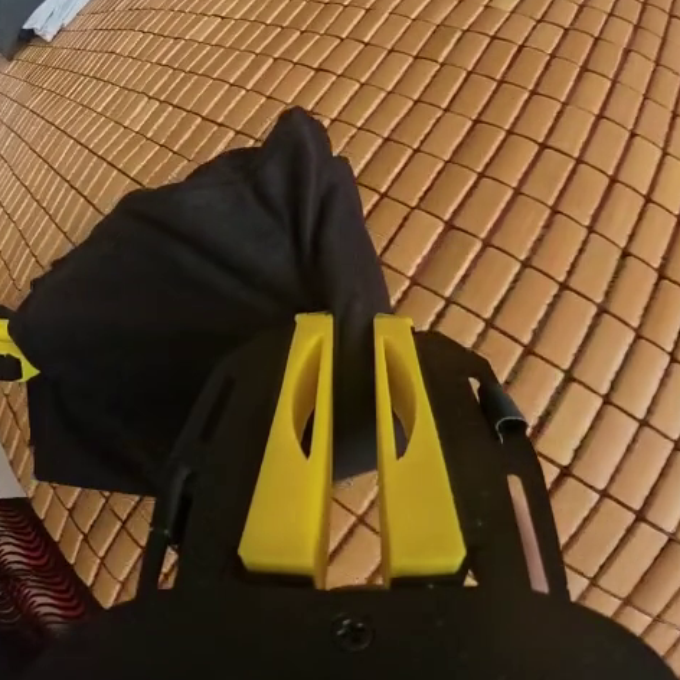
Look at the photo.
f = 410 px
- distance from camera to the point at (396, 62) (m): 0.286
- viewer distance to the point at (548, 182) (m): 0.228
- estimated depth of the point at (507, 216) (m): 0.231
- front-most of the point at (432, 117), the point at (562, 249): point at (562, 249)
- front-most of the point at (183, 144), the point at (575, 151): point at (575, 151)
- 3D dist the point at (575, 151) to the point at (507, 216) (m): 0.072
